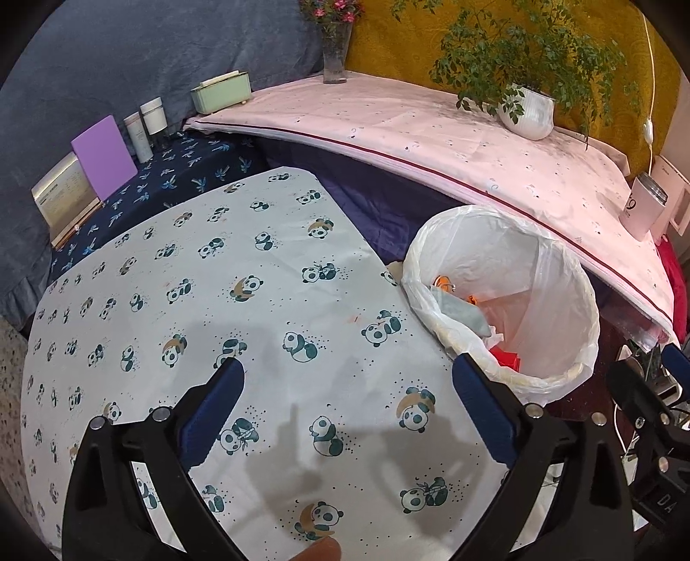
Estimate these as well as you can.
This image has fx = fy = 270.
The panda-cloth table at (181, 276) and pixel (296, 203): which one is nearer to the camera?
panda-cloth table at (181, 276)
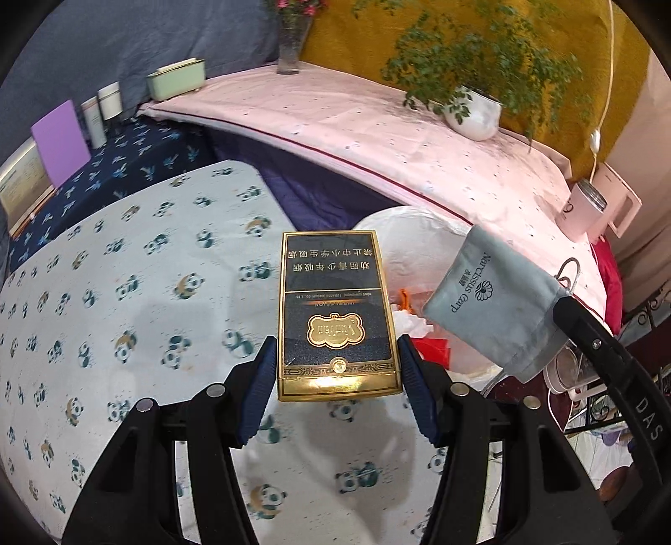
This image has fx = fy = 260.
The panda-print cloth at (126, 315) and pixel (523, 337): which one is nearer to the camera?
pixel (523, 337)
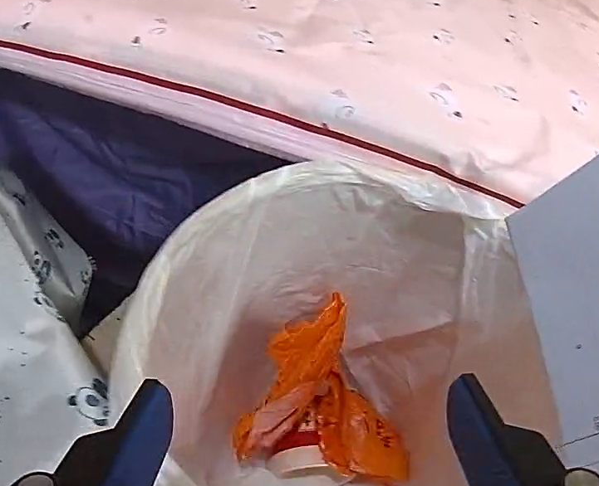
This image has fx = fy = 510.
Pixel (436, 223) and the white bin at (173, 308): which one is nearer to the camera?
white bin at (173, 308)
